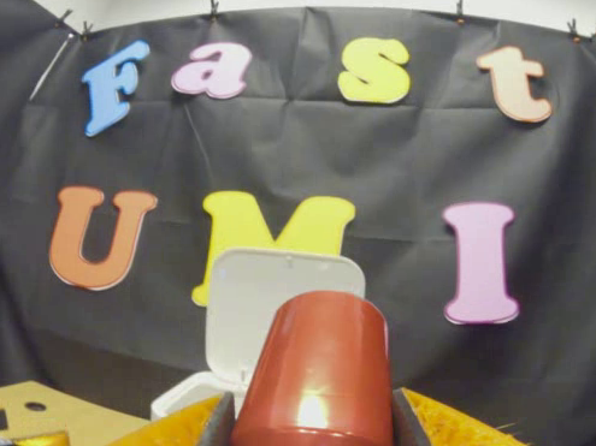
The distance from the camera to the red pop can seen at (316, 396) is 11.1cm.
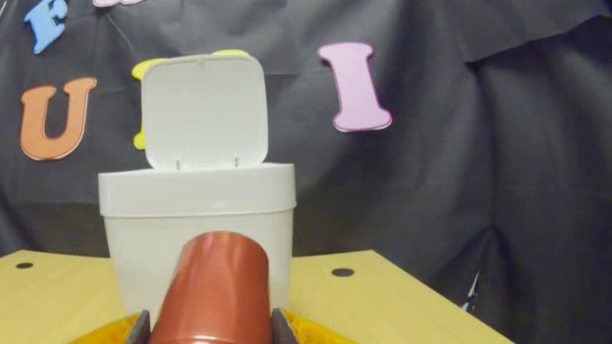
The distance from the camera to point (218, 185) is 24.5cm.
